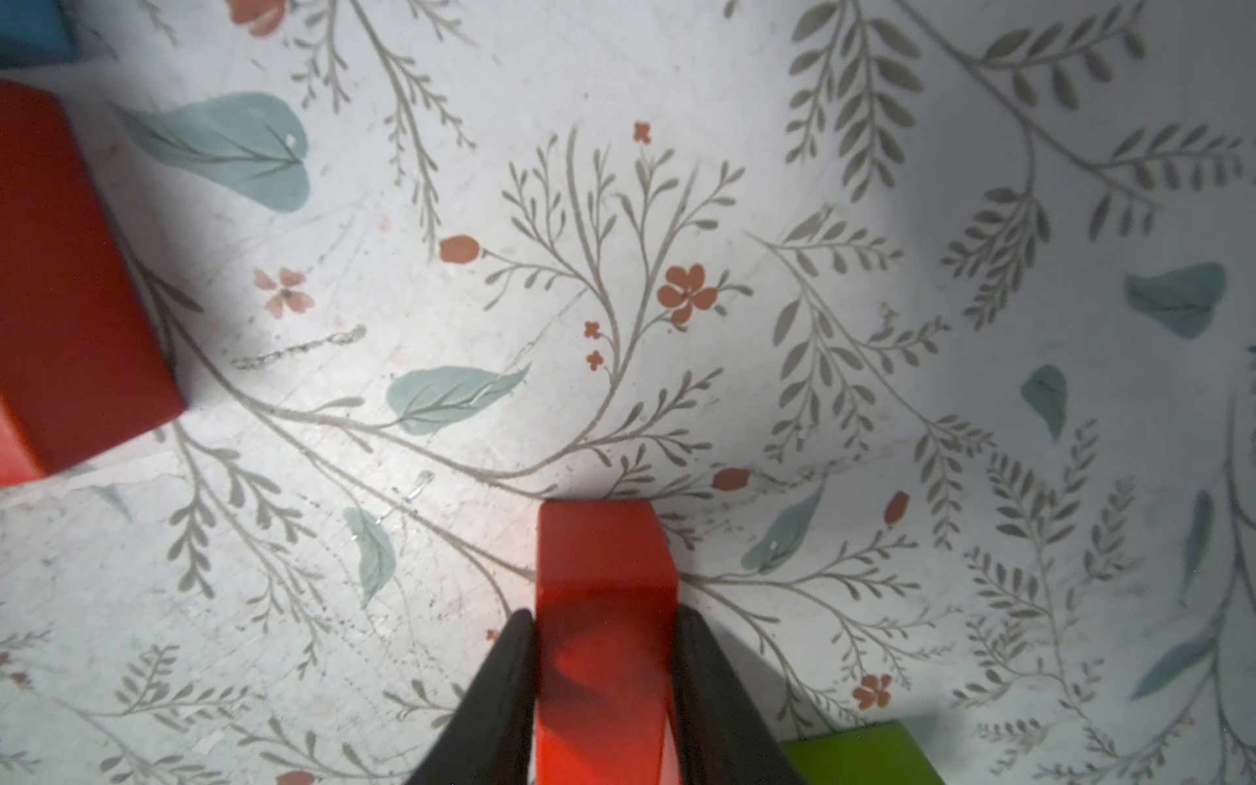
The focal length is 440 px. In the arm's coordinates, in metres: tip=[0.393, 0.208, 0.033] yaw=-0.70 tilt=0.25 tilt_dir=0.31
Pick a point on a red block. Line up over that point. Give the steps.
Red block: at (603, 551)
Where the gripper would land: (611, 636)
Error right in the image ≈ -0.001 m
Error up in the image ≈ 0.017 m
Image right, in the arm's axes = (cos(yaw), sin(yaw)) = (cos(-0.70), sin(-0.70)) = (0.765, -0.644)
Image up, in the arm's axes = (-sin(yaw), cos(yaw)) = (0.644, 0.765)
Move = error right × image right + error up × image up = -0.001 × (0.765, -0.644) + 0.017 × (0.644, 0.765) = (0.010, 0.014) m
Goal = tip + move = (0.393, 0.208) + (0.010, 0.014) = (0.403, 0.222) m
Distance to move = √(0.010² + 0.014²) = 0.017 m
Lined up to begin with (within 0.02 m)? 0.017 < 0.02, so yes
